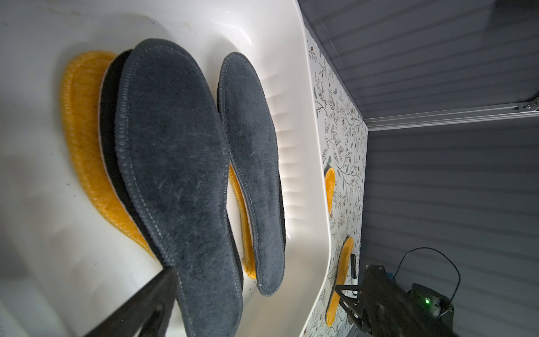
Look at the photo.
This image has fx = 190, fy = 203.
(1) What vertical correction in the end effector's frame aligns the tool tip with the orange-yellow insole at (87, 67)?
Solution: It's 0.088 m up.
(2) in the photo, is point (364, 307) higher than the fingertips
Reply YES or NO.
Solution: NO.
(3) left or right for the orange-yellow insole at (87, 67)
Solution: Hmm, left.
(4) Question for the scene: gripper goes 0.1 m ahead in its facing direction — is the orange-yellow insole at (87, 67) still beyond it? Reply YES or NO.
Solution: NO
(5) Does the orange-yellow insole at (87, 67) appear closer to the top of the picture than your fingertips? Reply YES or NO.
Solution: YES.
